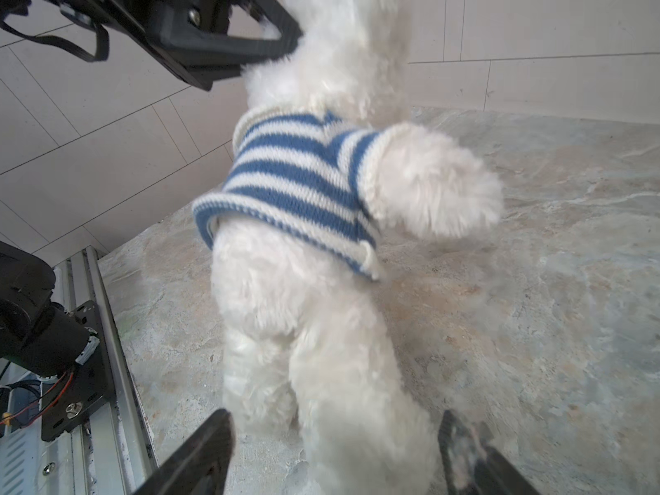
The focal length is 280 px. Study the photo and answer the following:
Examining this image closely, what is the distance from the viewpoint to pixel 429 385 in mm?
233

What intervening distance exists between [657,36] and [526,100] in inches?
6.22

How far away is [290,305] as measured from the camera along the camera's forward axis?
0.416ft

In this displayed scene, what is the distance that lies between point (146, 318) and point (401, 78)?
0.414m

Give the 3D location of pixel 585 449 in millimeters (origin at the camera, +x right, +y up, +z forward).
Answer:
(174, -128, 180)

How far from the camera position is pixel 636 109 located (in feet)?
1.417

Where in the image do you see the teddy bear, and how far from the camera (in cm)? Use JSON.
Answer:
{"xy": [305, 300], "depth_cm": 12.8}

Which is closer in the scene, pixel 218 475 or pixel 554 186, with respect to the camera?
pixel 218 475

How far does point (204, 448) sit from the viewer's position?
7.2 centimetres

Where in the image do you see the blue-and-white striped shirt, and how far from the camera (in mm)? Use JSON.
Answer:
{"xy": [292, 180], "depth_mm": 132}

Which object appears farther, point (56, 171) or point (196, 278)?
point (56, 171)

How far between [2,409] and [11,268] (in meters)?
0.167

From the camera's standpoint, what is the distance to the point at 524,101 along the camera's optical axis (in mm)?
532

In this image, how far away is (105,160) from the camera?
561 mm

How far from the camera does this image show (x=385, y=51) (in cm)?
16.4

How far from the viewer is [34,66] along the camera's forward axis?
47.0 cm

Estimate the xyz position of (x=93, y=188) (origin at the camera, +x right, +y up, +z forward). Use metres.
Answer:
(-0.469, 0.109, 0.563)

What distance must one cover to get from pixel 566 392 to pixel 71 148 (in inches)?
30.66

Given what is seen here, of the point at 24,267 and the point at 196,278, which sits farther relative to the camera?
the point at 196,278
